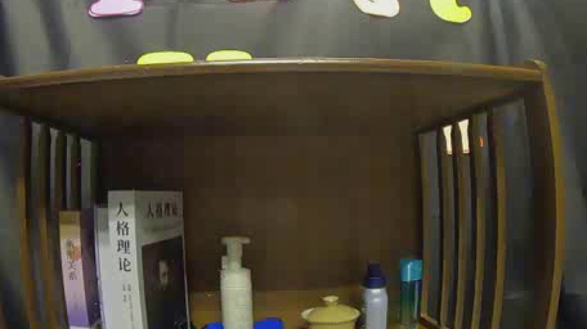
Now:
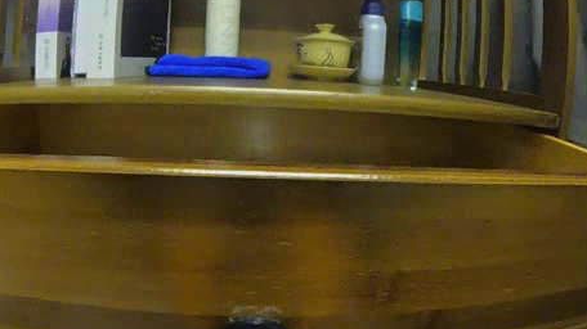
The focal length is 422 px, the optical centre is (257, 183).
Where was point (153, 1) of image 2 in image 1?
[171, 293]
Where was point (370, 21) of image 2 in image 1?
[372, 294]
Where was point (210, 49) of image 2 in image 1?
out of view
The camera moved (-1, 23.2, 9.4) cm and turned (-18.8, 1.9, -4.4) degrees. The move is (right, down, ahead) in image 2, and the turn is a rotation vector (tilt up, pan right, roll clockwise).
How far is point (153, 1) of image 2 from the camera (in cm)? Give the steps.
In image 1: (171, 293)
Lens distortion: too large to triangulate
Depth by eye ≈ 47.6 cm
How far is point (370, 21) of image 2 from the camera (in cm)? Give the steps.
In image 1: (372, 294)
Lens distortion: too large to triangulate
Depth by eye ≈ 48.2 cm
